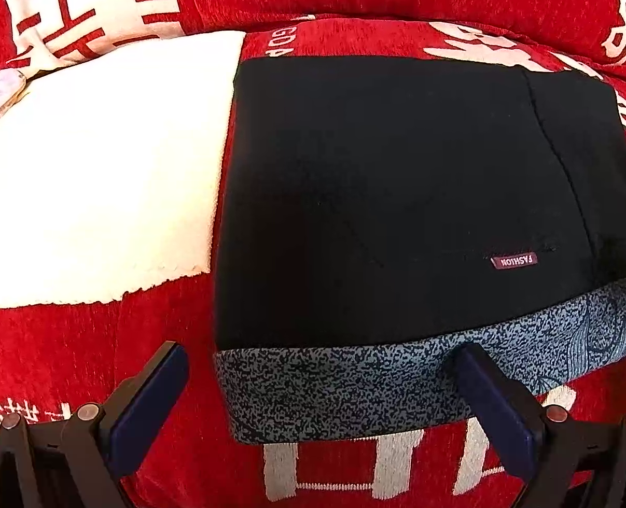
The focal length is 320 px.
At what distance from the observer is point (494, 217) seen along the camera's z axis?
0.380 feet

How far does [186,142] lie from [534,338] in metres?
0.256

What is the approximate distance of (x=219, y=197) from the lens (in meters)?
0.202

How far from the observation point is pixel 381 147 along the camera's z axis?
0.431ft

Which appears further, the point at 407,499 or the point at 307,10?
the point at 307,10

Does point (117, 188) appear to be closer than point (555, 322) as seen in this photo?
No

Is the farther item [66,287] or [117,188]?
[117,188]

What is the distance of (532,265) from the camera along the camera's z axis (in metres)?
0.107

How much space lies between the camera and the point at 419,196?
0.400ft

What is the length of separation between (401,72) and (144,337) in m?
0.213

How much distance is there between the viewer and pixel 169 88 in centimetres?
26.6

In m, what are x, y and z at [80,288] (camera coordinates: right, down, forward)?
(-0.168, 0.025, 0.186)

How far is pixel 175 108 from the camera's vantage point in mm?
251

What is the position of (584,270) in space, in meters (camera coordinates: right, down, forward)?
(0.118, 0.007, 0.102)

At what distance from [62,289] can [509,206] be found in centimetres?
28.2

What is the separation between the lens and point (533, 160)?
122 millimetres

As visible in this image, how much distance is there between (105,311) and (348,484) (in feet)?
0.609
